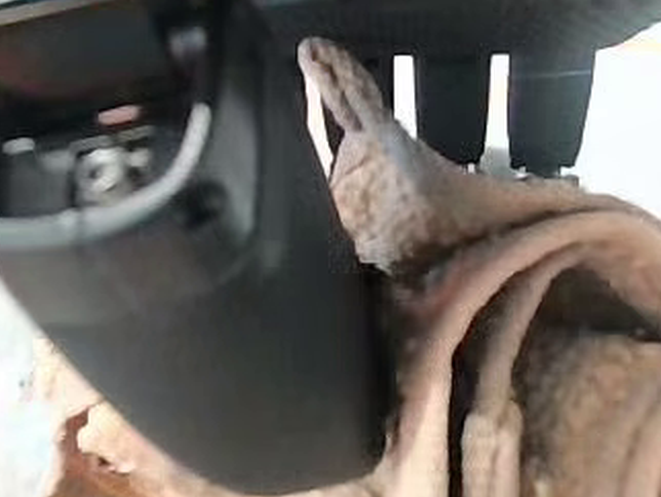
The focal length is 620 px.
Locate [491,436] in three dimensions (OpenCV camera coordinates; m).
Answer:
(0.018, 0.021, 0.068)

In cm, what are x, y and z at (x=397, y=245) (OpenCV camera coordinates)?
(0.9, -0.1, 8.4)

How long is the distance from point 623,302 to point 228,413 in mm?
50

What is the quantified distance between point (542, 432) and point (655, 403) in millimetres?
13

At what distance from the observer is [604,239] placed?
7.1cm

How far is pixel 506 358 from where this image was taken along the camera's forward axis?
70 mm

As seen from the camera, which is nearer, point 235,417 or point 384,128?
point 235,417

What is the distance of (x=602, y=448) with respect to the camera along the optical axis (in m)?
0.07

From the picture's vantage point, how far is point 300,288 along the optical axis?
0.06m

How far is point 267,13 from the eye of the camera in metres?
0.06

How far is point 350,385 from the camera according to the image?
6.9cm

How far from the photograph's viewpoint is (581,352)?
72mm

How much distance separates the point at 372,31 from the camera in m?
0.07

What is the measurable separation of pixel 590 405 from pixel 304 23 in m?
0.05

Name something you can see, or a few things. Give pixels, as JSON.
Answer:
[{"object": "cloth", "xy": [598, 475]}]
